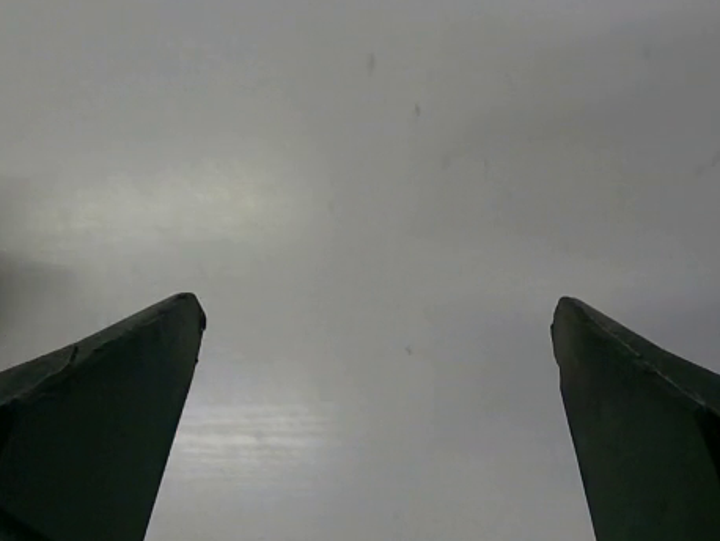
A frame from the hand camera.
Taking depth into account, the surface at (514, 73) and the surface at (211, 202) are 6.8 inches apart.
The surface at (712, 41) is at a depth of 11.5 inches.
In the real scene, the surface at (488, 161) and the surface at (656, 76) are separated by 3.7 inches, point to point.
From the viewpoint of this photo, the surface at (656, 76) is 11.7 inches away.
